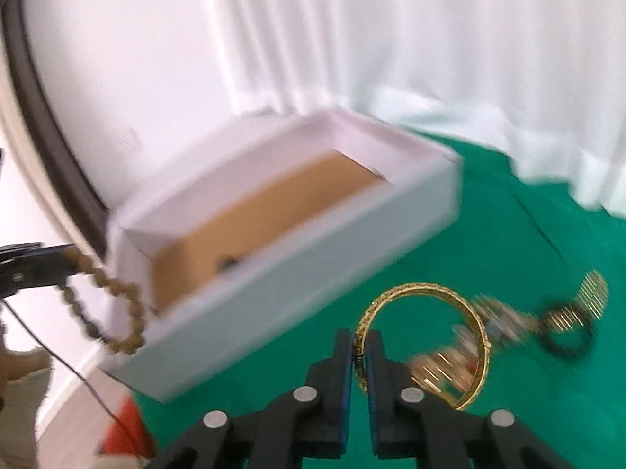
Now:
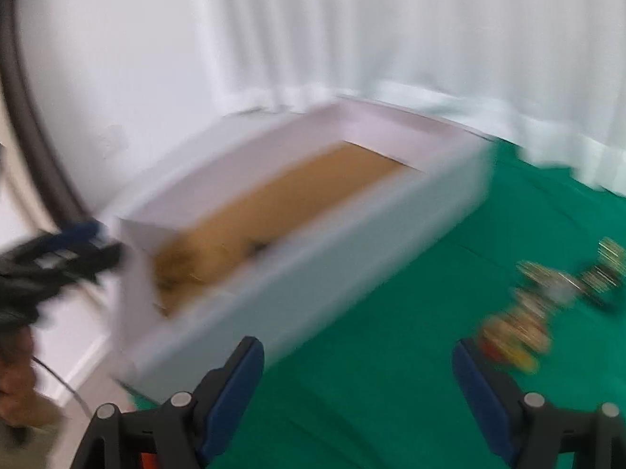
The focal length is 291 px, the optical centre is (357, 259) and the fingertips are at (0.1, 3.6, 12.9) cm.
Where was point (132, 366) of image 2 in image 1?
[114, 358]
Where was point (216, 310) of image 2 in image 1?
[187, 316]
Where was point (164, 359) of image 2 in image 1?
[141, 354]
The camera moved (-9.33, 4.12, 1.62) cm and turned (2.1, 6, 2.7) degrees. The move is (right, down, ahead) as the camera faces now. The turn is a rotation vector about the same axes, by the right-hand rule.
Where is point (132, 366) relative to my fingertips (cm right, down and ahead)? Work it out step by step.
In image 1: (114, 358)
Lens distortion: too large to triangulate
Depth by eye ~ 16.6 cm
Right of the camera ~ -17.7 cm
Down from the camera ~ 8.4 cm
Offset = (right, down, depth) - fingertips = (-17.7, 8.4, 16.6) - (0.1, 3.6, 12.9) = (-17.8, 4.8, 3.7) cm
Between the fingers? no
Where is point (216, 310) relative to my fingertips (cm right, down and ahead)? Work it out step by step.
In image 1: (187, 316)
Lens distortion: too large to triangulate
Depth by eye ~ 19.9 cm
Right of the camera ~ -10.6 cm
Down from the camera ~ 3.9 cm
Offset = (right, down, depth) - fingertips = (-10.6, 3.9, 19.9) - (0.1, 3.6, 12.9) = (-10.7, 0.3, 7.0) cm
Between the fingers? no
